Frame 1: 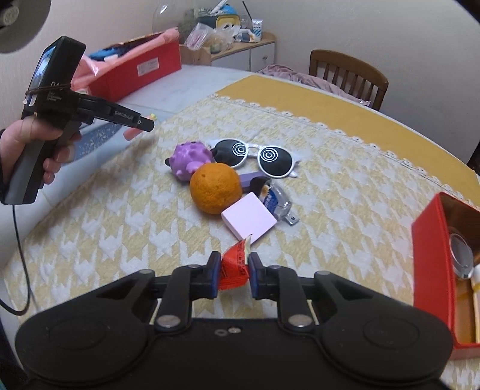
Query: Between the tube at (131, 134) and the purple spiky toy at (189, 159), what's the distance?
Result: The distance is about 11.5cm.
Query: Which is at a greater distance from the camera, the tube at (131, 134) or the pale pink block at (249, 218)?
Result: The tube, I'd say.
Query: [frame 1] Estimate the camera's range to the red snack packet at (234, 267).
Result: It's about 13.4cm away.
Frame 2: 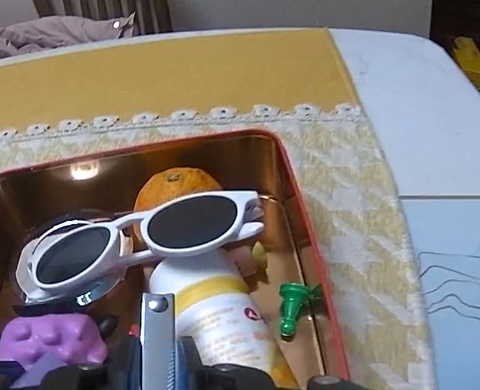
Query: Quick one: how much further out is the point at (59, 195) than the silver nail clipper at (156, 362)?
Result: It's 16.7cm deeper.
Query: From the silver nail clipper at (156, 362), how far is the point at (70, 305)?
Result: That's roughly 11.4cm.
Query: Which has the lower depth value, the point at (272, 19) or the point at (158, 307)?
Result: The point at (158, 307) is nearer.
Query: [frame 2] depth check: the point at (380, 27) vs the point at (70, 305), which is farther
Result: The point at (380, 27), it's more distant.
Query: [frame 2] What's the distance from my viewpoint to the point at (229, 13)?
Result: Around 118.3cm.
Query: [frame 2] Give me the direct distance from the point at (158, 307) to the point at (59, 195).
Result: Roughly 18.4cm.
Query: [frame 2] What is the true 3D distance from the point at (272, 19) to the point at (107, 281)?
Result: Best guess: 112.2cm.
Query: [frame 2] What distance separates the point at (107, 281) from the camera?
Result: Around 21.1cm.
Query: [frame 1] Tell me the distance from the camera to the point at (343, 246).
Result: Roughly 21.8cm.
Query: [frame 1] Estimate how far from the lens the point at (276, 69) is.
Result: Somewhere near 90.2cm.
